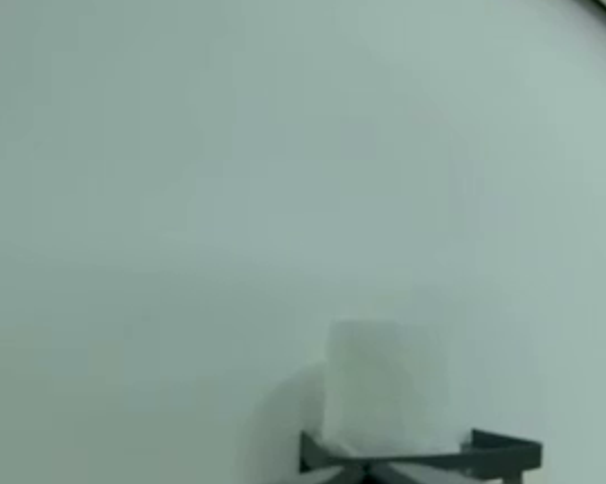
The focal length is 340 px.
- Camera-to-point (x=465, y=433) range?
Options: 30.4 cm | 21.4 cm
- 30.4 cm
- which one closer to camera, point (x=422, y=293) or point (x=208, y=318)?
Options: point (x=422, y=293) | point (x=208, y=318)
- point (x=208, y=318)
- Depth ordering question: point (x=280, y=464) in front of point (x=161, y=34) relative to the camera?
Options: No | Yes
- Yes
